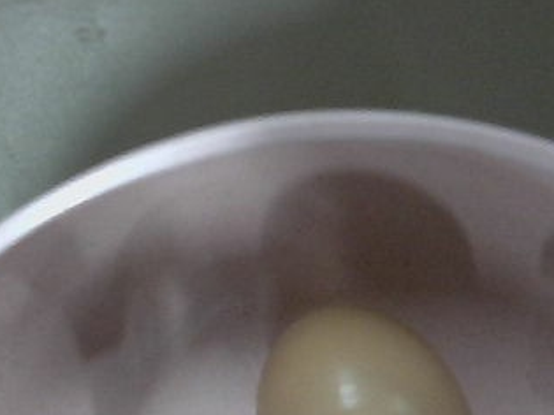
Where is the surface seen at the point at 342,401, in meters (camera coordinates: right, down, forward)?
(0.012, 0.036, 0.153)

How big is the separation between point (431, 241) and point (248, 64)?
5.1 cm

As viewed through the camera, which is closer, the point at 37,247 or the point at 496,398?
the point at 37,247

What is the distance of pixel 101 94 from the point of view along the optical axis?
16.4 centimetres

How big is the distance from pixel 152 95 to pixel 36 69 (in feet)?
0.078

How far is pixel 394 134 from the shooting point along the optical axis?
151 mm

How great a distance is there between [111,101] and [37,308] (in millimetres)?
44

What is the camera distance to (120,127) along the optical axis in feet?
0.546

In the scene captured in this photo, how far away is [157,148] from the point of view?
15.2 centimetres

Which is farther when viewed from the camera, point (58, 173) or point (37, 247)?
point (58, 173)

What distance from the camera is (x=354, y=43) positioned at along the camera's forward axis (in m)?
0.165

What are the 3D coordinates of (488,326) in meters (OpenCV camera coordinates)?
(0.043, 0.024, 0.171)

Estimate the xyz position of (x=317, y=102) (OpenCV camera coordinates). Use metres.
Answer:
(0.008, -0.021, 0.168)

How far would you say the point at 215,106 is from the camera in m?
0.166

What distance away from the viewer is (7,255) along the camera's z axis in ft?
0.478

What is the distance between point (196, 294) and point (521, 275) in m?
0.065

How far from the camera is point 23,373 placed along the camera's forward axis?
0.510ft

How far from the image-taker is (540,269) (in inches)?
6.38

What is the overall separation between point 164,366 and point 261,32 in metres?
0.073

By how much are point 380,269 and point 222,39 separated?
5.7 centimetres
